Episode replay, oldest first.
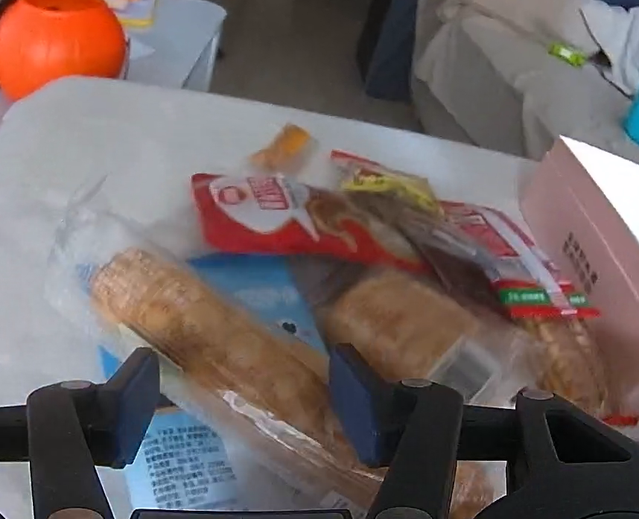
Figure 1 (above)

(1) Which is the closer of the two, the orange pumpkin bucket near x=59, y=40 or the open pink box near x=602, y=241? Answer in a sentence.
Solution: For the orange pumpkin bucket near x=59, y=40 versus the open pink box near x=602, y=241, closer to the camera is the open pink box.
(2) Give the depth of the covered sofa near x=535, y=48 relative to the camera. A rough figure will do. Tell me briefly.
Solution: The depth of the covered sofa near x=535, y=48 is 1.41 meters.
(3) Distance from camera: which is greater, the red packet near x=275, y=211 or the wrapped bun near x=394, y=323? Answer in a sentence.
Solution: Between the wrapped bun near x=394, y=323 and the red packet near x=275, y=211, the one that lies farther from the camera is the red packet.
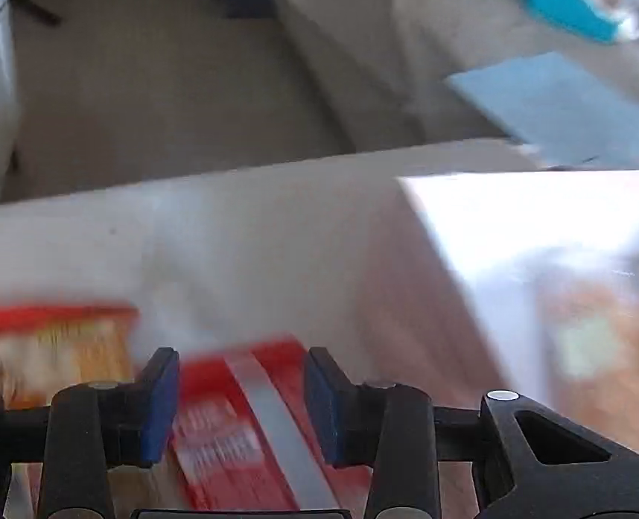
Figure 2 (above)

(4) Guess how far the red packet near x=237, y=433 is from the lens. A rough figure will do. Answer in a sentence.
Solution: The estimated depth of the red packet near x=237, y=433 from the camera is 0.17 meters.
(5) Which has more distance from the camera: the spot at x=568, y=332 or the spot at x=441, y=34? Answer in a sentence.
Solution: Of the spot at x=441, y=34 and the spot at x=568, y=332, the one sitting further away is the spot at x=441, y=34.
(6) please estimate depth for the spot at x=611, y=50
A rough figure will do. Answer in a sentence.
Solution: The camera sees the spot at x=611, y=50 at a depth of 0.77 meters.
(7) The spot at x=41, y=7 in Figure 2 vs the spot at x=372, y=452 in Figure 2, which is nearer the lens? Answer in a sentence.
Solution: Of the spot at x=41, y=7 in Figure 2 and the spot at x=372, y=452 in Figure 2, the camera is closer to the spot at x=372, y=452 in Figure 2.
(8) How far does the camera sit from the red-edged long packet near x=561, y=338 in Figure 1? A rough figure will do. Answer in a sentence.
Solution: From where the picture was taken, the red-edged long packet near x=561, y=338 in Figure 1 is about 0.27 meters away.
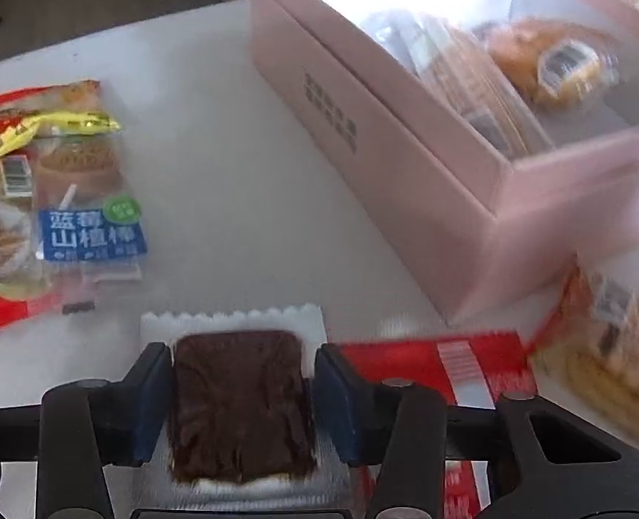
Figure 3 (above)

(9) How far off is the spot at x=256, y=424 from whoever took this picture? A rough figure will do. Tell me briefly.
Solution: The depth of the spot at x=256, y=424 is 0.14 meters.
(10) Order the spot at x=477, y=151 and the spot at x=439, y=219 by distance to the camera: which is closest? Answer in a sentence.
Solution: Of the spot at x=477, y=151 and the spot at x=439, y=219, the lower depth value goes to the spot at x=477, y=151.
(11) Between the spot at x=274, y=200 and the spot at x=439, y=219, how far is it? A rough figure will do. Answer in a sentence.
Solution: The real-world distance between the spot at x=439, y=219 and the spot at x=274, y=200 is approximately 0.07 meters.
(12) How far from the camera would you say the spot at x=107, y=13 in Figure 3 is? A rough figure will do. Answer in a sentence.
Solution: The spot at x=107, y=13 in Figure 3 lies at roughly 1.56 meters from the camera.
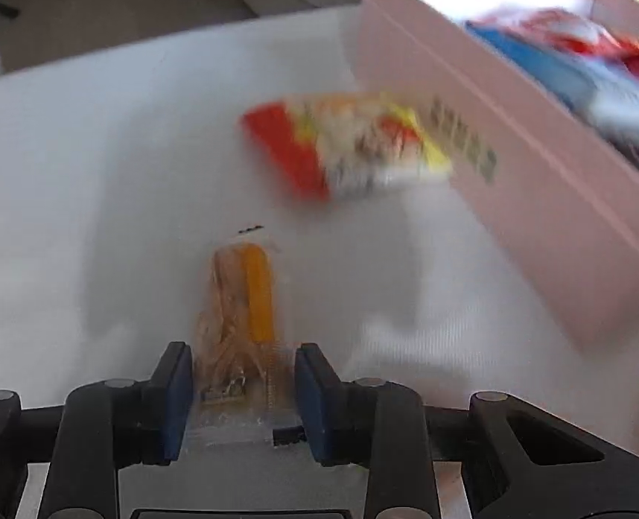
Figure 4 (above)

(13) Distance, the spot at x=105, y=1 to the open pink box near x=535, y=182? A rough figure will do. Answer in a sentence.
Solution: The distance separating the spot at x=105, y=1 and the open pink box near x=535, y=182 is roughly 1.83 meters.
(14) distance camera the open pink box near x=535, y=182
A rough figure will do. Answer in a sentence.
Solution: Seen from the camera, the open pink box near x=535, y=182 lies at a depth of 0.19 meters.
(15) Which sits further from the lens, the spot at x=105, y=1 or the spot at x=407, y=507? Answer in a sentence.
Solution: Given the spot at x=407, y=507 and the spot at x=105, y=1, the farther one from the lens is the spot at x=105, y=1.
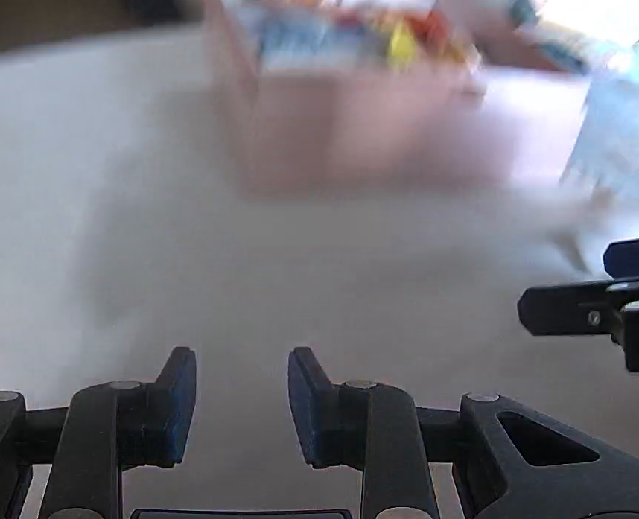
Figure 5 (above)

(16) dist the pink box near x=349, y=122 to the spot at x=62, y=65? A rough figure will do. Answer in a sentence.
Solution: Going straight from the pink box near x=349, y=122 to the spot at x=62, y=65 covers 0.23 meters.
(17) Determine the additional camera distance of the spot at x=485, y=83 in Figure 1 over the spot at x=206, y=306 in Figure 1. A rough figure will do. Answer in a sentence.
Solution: Relative to the camera, the spot at x=485, y=83 in Figure 1 is deeper than the spot at x=206, y=306 in Figure 1 by 1.10 meters.
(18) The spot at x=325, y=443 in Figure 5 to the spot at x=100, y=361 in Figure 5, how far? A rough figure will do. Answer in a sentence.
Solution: As the crow flies, the spot at x=325, y=443 in Figure 5 to the spot at x=100, y=361 in Figure 5 is 0.12 meters.
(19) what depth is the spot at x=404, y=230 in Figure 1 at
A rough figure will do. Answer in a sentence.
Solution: The spot at x=404, y=230 in Figure 1 lies at roughly 0.30 meters from the camera.
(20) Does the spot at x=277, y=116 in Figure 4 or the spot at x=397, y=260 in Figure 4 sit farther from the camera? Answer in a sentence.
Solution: Out of the spot at x=277, y=116 in Figure 4 and the spot at x=397, y=260 in Figure 4, the one further from the camera is the spot at x=277, y=116 in Figure 4.
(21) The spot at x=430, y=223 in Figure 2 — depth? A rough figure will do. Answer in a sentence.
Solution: The spot at x=430, y=223 in Figure 2 is at a depth of 0.17 meters.
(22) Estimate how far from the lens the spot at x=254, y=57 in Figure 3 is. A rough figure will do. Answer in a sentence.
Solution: The z-distance from the camera to the spot at x=254, y=57 in Figure 3 is 0.29 meters.
